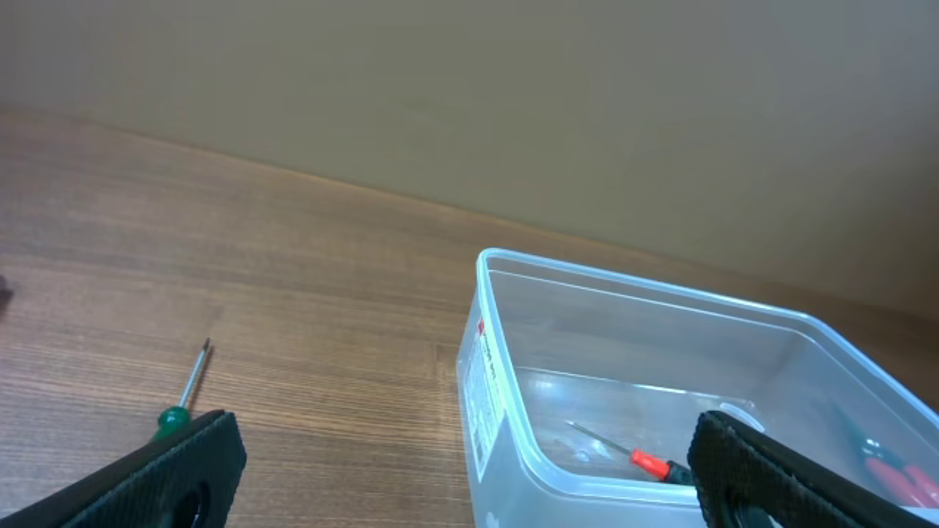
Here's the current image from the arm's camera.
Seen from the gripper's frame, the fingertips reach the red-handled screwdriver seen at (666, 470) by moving 13.7 centimeters to the right, 20.2 centimeters down and 16.4 centimeters forward.
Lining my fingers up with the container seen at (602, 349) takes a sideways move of 10.7 centimeters to the right.
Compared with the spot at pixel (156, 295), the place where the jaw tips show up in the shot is lower.
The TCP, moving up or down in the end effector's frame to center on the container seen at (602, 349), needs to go 16.1 centimeters down.
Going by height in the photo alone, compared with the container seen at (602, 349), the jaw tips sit lower.
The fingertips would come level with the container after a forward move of 24.9 centimeters.
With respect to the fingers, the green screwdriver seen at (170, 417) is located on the left.
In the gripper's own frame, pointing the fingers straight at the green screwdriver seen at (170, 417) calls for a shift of 16.1 centimeters to the left and 11.3 centimeters down.
